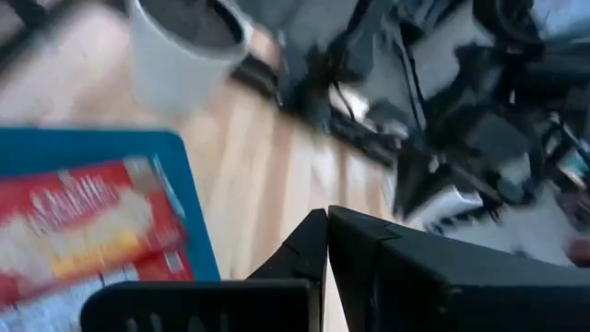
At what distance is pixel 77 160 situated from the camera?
288mm

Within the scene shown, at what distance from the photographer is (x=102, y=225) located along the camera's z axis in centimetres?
26.5

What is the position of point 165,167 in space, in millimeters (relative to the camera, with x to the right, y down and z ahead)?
(-145, -1, 326)

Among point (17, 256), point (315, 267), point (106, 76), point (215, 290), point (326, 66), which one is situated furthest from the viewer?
point (326, 66)

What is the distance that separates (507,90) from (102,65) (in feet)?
1.63

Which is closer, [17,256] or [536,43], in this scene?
[17,256]

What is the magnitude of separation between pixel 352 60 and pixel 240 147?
23.7 centimetres

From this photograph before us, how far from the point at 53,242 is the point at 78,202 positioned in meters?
0.04

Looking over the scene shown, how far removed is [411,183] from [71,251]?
326mm

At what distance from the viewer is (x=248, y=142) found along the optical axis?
495 millimetres

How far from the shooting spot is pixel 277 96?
56.3cm

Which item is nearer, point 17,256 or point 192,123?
point 17,256

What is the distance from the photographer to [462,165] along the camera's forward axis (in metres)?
0.31

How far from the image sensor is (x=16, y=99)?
0.32m

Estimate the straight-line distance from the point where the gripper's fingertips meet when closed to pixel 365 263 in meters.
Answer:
0.05

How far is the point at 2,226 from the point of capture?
0.22 metres

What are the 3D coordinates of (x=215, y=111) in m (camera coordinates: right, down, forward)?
(-0.133, -0.093, 0.482)

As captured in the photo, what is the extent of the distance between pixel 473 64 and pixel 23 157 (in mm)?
456

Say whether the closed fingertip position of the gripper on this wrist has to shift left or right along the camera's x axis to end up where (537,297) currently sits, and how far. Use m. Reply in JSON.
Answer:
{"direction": "right", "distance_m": 0.018}

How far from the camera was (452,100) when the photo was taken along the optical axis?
0.33 metres

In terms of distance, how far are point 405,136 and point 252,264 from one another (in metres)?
0.25

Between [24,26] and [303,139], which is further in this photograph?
[303,139]

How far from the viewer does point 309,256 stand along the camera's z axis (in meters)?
0.07

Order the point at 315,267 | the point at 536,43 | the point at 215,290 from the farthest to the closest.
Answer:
1. the point at 536,43
2. the point at 315,267
3. the point at 215,290

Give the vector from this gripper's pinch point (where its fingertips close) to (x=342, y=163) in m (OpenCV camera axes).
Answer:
(0.082, -0.029, 0.506)

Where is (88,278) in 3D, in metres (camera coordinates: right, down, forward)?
(-0.170, 0.089, 0.239)

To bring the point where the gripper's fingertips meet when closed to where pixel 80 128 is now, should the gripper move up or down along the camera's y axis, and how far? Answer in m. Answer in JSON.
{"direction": "up", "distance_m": 0.057}
